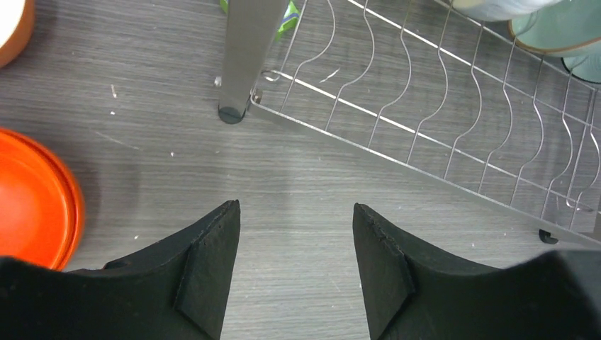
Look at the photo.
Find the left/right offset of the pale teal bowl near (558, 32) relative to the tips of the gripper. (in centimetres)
Right: 23.6 centimetres

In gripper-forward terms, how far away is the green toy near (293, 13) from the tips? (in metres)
0.195 metres

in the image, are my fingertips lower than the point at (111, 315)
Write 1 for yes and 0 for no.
0

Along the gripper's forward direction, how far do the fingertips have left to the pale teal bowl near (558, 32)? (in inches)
7.5 inches

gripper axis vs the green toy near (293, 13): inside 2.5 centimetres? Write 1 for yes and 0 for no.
1

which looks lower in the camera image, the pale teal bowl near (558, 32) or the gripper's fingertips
The gripper's fingertips

